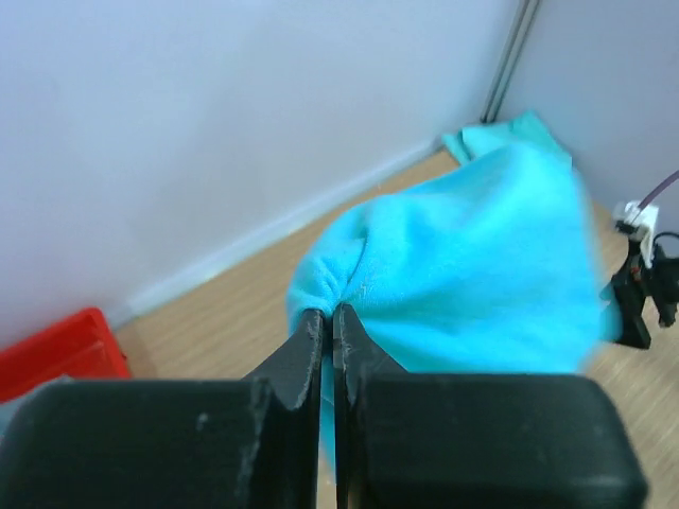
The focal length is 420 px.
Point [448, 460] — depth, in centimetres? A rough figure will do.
Approximately 3 centimetres
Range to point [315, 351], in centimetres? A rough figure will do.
Approximately 10 centimetres
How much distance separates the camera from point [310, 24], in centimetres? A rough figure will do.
Approximately 55 centimetres
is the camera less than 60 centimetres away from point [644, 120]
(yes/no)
No
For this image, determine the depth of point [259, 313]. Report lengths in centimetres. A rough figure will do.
Approximately 71 centimetres
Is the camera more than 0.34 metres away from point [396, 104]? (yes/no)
Yes
